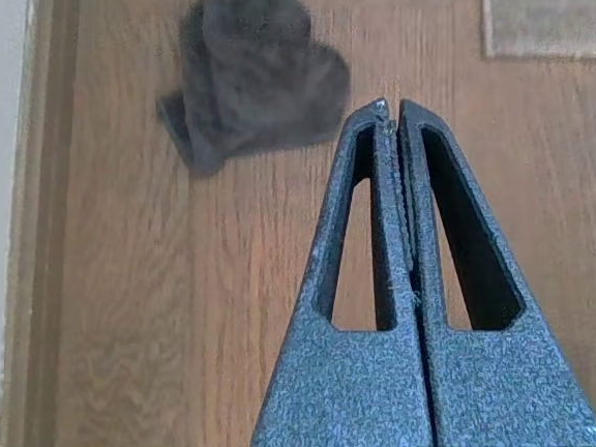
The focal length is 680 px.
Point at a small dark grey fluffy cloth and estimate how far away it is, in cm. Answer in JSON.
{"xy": [259, 101], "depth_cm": 64.9}
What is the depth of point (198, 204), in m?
0.639
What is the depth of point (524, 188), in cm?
64.8
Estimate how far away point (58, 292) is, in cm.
61.9
